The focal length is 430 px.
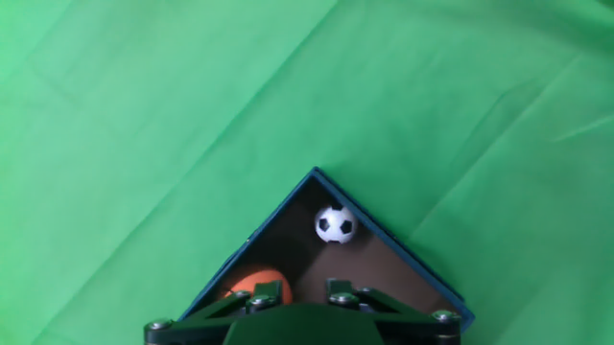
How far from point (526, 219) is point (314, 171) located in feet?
0.612

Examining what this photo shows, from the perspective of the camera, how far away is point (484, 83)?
36.6 centimetres

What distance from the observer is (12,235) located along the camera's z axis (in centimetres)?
39.1

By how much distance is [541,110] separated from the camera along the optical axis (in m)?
0.362

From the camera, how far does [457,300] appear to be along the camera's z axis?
0.284 meters

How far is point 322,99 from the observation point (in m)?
0.375

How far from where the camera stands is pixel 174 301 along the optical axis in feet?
1.246

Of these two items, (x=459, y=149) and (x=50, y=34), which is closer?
(x=459, y=149)

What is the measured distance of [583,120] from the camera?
0.360 metres

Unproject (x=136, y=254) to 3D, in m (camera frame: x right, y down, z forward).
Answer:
(-0.153, 0.076, 0.383)

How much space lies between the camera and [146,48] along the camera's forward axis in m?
0.387

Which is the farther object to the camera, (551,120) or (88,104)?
(88,104)

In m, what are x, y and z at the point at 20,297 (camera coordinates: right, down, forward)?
(-0.259, 0.116, 0.389)

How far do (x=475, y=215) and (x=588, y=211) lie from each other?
0.091 m

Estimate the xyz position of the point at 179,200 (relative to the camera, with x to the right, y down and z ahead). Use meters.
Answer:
(-0.114, 0.028, 0.382)

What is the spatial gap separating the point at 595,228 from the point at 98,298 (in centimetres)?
42.6

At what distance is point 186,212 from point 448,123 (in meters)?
0.239

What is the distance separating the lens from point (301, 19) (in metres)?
0.378

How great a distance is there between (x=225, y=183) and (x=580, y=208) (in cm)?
29.8

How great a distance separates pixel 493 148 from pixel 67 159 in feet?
1.218
